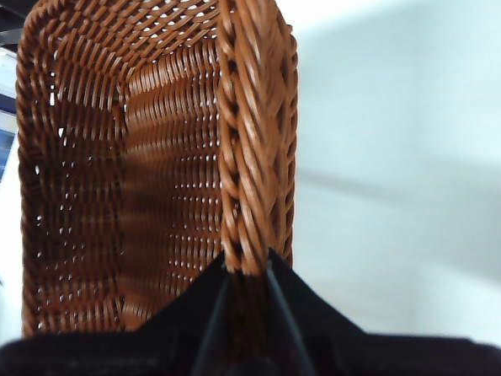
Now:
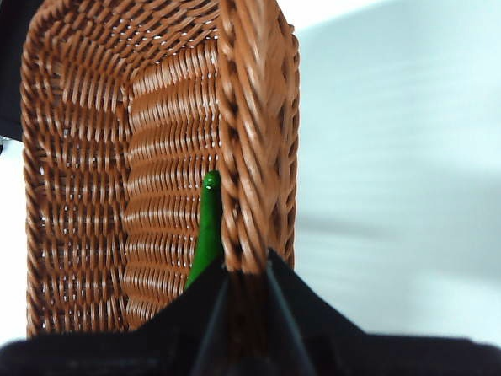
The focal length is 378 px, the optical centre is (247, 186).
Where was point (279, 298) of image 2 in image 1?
on the gripper
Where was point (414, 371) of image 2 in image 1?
on the gripper
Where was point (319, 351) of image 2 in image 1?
on the gripper
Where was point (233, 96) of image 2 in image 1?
moved
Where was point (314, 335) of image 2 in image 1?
on the gripper
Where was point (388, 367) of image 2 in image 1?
on the gripper
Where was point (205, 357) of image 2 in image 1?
on the gripper
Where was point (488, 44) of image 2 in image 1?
out of view
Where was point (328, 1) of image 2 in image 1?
out of view
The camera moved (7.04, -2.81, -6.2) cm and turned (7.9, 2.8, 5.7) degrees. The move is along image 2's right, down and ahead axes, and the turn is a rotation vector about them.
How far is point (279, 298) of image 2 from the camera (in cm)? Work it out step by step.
In image 1: it moves with the camera, so can't triangulate
Depth by eye ≈ 9.6 cm
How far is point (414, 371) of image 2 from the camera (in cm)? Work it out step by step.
In image 1: it moves with the camera, so can't triangulate
Depth by eye ≈ 5.3 cm
